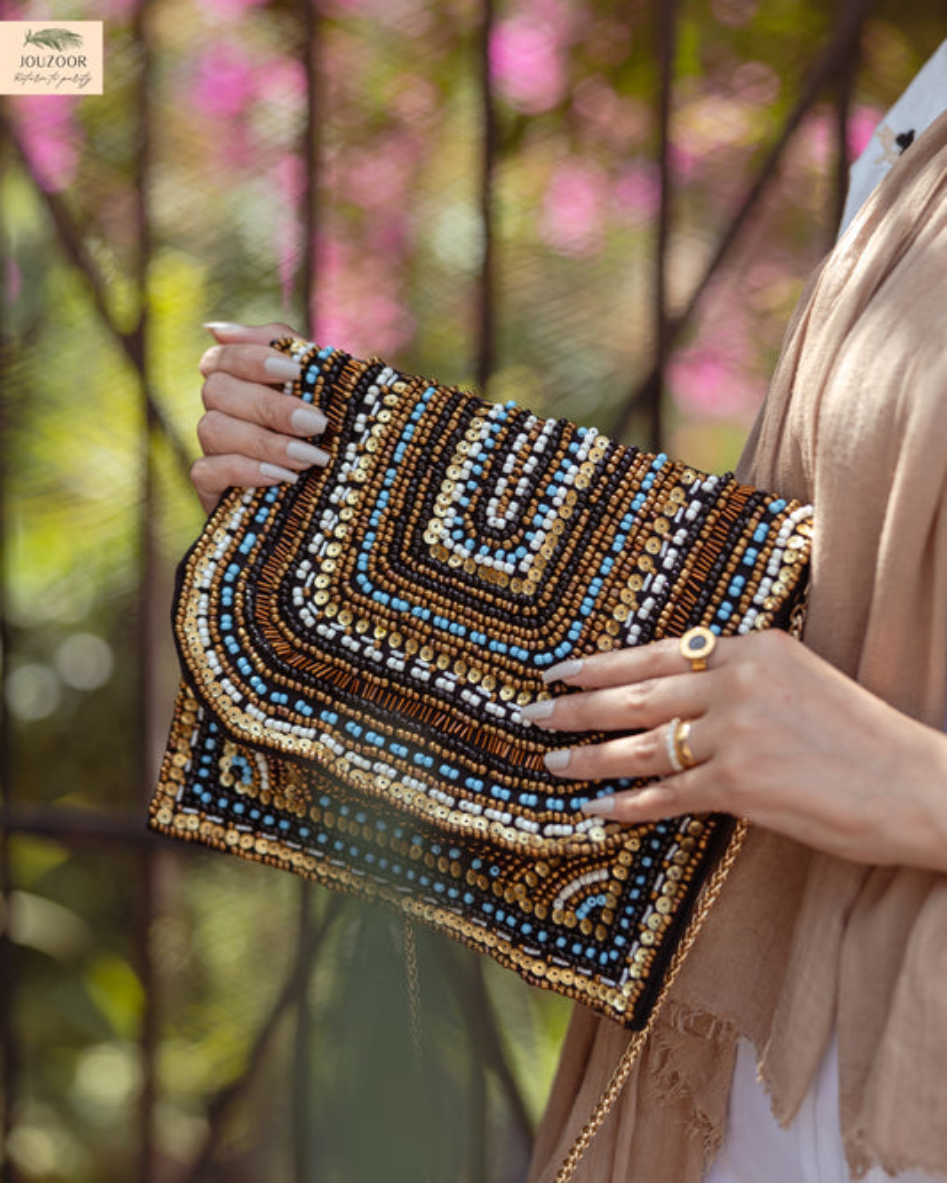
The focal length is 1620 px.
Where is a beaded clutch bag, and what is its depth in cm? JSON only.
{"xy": [445, 666], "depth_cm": 61.8}
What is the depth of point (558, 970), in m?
0.604
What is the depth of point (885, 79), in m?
0.767
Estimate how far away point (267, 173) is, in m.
0.804
